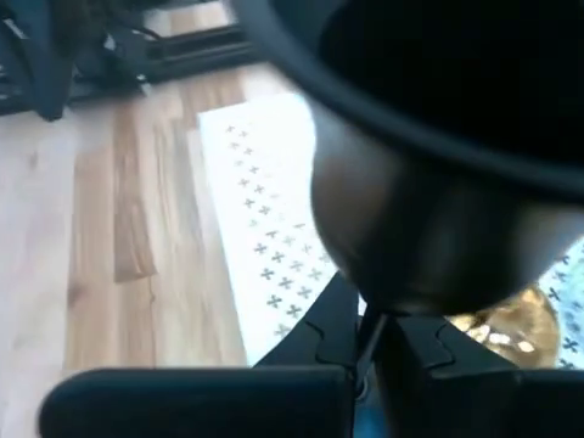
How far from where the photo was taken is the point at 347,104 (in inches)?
1.63

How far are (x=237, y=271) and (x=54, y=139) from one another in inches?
15.96

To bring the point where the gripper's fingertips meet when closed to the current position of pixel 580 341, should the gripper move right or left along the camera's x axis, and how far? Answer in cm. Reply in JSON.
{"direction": "right", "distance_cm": 11.3}

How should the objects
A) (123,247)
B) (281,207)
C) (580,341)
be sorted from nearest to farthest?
(580,341), (281,207), (123,247)

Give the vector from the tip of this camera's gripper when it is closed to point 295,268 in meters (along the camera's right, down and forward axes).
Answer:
(-0.018, 0.006, 0.099)

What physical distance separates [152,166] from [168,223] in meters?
0.08

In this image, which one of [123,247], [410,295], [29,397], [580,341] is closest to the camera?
[410,295]

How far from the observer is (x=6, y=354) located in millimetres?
357

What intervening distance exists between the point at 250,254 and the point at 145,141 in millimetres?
327

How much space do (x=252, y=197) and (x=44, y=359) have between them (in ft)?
0.84

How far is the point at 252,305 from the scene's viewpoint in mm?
197

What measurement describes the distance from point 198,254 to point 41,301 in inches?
5.74

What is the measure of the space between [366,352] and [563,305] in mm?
148

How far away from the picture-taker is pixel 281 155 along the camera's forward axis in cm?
25.0

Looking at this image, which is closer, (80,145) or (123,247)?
(123,247)

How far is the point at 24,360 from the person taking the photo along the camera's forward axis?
352mm

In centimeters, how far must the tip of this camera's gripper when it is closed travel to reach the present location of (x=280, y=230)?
11.6

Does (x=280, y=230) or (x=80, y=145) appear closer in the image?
(x=280, y=230)

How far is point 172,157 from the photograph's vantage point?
0.47m

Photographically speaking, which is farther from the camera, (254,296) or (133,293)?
(133,293)

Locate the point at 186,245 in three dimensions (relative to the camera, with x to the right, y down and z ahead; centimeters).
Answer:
(-10.2, 2.6, 39.9)

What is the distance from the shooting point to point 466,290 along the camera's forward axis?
2.30 inches

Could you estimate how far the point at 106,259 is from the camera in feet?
1.31

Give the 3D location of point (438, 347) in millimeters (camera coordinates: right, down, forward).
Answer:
(24, 21, 61)

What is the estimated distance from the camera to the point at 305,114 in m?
0.27

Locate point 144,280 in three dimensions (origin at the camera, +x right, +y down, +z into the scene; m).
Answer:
(-0.137, 0.058, 0.383)

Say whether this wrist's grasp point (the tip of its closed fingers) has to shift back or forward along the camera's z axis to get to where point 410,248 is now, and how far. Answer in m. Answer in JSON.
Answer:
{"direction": "back", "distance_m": 0.053}
